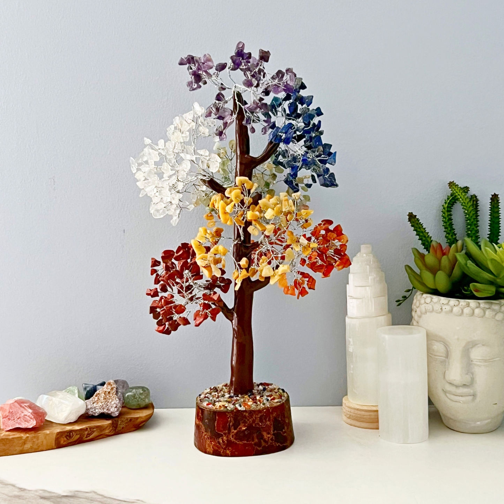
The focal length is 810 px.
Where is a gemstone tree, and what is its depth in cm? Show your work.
Position in the image: (239, 200)
Edge pixels: (228, 392), (261, 49)
Size in pixels = √((261 - 228)² + (392 - 49)²) = 345 px
Real size ≈ 25.4 cm
Distance from the camera = focal length × real size / size in pixels = 810 × 25.4 / 345 = 59.6 cm
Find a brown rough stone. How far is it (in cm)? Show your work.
Position in the image: (243, 430)
Edge pixels: (194, 432), (292, 427)
Size in pixels = √((292 - 194)² + (432 - 427)²) = 98 px
Real size ≈ 7.2 cm
Distance from the camera = focal length × real size / size in pixels = 810 × 7.2 / 98 = 59.5 cm
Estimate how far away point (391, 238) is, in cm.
69.2
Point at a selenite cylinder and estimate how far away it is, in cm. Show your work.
Position in the image: (403, 384)
Edge pixels: (400, 325), (405, 442)
Size in pixels = √((405 - 400)² + (442 - 325)²) = 117 px
Real size ≈ 8.9 cm
Distance from the camera = focal length × real size / size in pixels = 810 × 8.9 / 117 = 61.6 cm
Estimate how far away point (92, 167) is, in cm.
68.5
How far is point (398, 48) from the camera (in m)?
0.686
